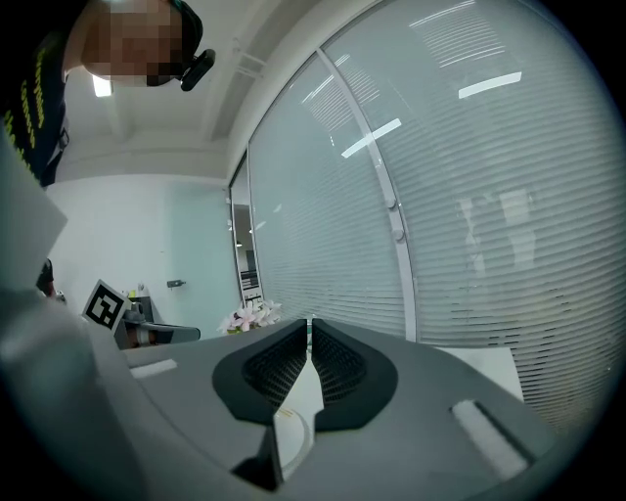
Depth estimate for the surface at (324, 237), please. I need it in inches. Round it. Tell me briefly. The distance between the lens and the surface at (324, 237) is 25 inches.
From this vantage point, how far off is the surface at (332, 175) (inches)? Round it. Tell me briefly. The depth of the surface at (332, 175) is 23 inches.
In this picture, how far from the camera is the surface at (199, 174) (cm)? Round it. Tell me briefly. From the viewpoint of this photo, the surface at (199, 174) is 178 centimetres away.
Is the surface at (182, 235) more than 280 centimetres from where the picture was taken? No.
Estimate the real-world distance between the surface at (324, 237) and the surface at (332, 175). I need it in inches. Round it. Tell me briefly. The straight-line distance between the surface at (324, 237) and the surface at (332, 175) is 11 inches.
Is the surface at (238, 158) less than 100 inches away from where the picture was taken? Yes.
